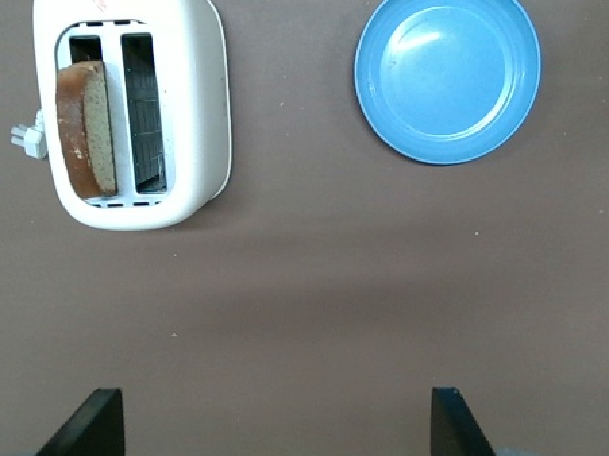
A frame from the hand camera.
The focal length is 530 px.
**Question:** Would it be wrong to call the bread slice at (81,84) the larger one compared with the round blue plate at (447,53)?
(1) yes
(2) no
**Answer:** (1) yes

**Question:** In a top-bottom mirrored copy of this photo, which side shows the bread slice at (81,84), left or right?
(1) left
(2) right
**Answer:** (1) left

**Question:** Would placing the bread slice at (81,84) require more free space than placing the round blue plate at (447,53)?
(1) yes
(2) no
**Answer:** (2) no

